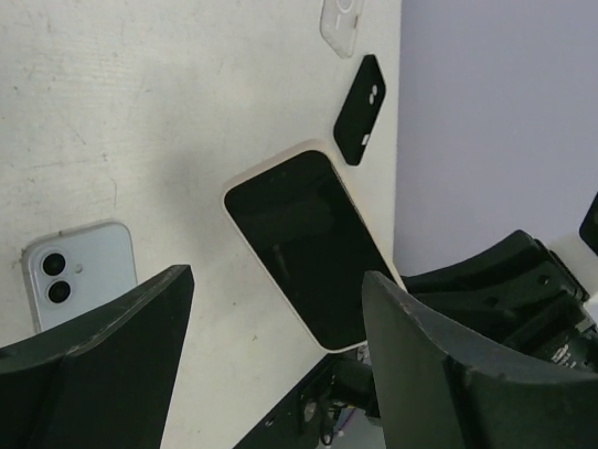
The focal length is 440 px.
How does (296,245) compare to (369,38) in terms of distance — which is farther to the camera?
(369,38)

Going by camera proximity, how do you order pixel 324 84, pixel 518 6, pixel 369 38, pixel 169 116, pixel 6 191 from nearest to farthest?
pixel 6 191
pixel 169 116
pixel 324 84
pixel 369 38
pixel 518 6

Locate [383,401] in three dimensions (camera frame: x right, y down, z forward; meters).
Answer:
(0.023, 0.048, 0.117)

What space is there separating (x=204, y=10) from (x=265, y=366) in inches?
14.08

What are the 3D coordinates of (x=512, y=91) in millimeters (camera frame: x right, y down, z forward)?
(337, -211, 688)

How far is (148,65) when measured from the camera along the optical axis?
0.303 meters

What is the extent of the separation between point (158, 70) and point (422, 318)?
28.1 cm

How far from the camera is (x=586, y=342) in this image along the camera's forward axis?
0.254 meters

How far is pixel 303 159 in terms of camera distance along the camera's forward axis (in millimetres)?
240

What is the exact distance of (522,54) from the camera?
668mm

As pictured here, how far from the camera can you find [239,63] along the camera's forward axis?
384mm

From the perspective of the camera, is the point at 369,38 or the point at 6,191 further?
the point at 369,38

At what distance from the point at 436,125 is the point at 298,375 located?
0.485 m

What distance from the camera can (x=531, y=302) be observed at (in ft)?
0.832

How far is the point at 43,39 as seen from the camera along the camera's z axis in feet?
0.789

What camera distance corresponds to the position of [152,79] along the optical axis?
0.308 meters

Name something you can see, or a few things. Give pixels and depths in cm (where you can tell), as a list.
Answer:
- clear case (342, 2)
- light blue phone (81, 274): 27.1 cm
- black case (360, 109): 59.2 cm

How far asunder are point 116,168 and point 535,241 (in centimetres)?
28.7
